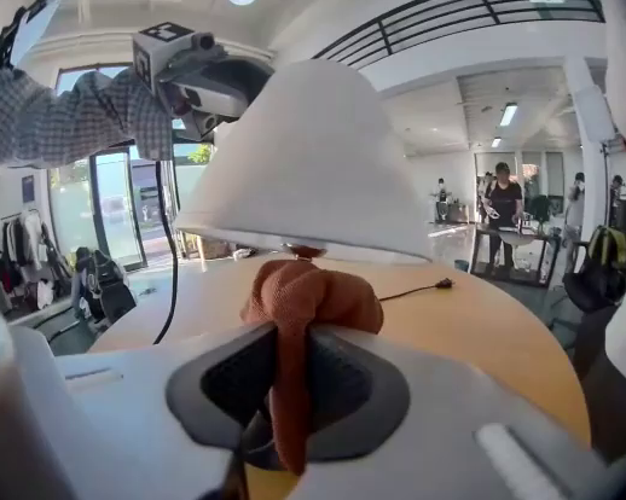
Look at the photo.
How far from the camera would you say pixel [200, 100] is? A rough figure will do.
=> 13 cm
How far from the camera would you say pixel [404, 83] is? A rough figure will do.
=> 157 cm
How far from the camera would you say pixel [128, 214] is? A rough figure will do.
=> 232 cm
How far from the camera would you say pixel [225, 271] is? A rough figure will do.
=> 66 cm
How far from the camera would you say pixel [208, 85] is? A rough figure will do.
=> 11 cm
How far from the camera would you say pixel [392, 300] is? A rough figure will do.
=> 42 cm
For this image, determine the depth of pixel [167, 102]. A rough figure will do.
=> 13 cm
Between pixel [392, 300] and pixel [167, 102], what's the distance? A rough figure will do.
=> 55 cm
